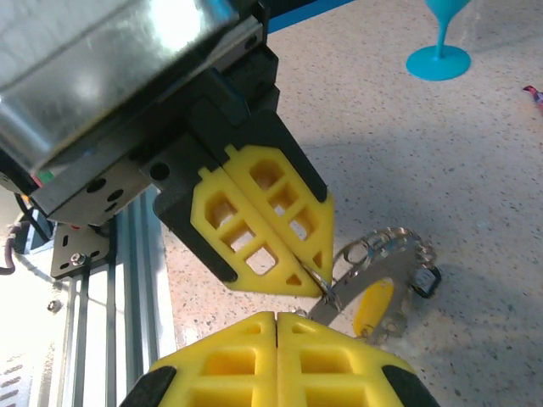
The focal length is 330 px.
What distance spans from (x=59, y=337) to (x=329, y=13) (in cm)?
59.4

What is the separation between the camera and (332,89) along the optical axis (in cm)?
43.6

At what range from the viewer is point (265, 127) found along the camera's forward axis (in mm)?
111

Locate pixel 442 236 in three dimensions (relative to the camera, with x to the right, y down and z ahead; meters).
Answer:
(0.146, 0.025, 0.284)

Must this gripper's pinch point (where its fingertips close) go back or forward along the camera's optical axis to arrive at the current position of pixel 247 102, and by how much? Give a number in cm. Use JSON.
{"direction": "forward", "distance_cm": 5.6}

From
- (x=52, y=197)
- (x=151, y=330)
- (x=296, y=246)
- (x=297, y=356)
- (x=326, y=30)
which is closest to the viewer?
(x=297, y=356)

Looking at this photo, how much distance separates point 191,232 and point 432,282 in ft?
0.681

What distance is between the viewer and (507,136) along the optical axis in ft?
1.074

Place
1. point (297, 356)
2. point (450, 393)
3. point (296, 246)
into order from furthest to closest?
point (450, 393)
point (296, 246)
point (297, 356)

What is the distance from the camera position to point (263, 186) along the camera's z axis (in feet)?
0.396

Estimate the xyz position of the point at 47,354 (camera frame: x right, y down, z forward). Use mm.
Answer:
(-208, 136, 303)

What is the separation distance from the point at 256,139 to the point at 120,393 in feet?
0.865

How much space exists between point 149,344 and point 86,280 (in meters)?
0.112

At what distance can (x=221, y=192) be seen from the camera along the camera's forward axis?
110mm

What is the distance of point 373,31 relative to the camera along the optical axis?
495 mm

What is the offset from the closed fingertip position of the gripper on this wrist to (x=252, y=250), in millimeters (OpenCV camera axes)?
(-8, -20, 21)

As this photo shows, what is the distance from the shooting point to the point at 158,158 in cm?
10.7

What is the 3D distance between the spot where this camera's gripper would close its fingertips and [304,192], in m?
0.048

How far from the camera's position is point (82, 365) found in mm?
289

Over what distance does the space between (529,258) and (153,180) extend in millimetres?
286

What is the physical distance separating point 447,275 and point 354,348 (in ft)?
0.758

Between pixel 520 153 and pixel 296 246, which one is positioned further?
pixel 520 153

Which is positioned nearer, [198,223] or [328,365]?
[328,365]

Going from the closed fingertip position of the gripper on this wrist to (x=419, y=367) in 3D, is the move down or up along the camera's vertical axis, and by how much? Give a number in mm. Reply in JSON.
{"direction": "down", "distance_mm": 78}

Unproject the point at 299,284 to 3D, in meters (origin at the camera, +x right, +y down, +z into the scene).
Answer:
(0.010, 0.029, 0.122)

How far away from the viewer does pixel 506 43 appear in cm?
41.0
